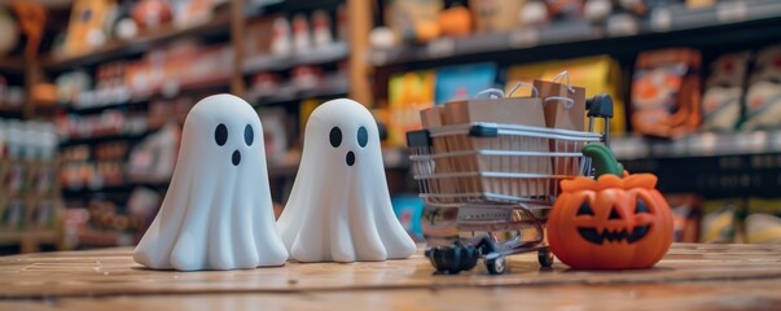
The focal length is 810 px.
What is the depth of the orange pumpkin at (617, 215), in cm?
91.7
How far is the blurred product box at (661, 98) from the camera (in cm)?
250.4
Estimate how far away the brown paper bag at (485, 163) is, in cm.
96.7
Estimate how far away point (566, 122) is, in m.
1.012
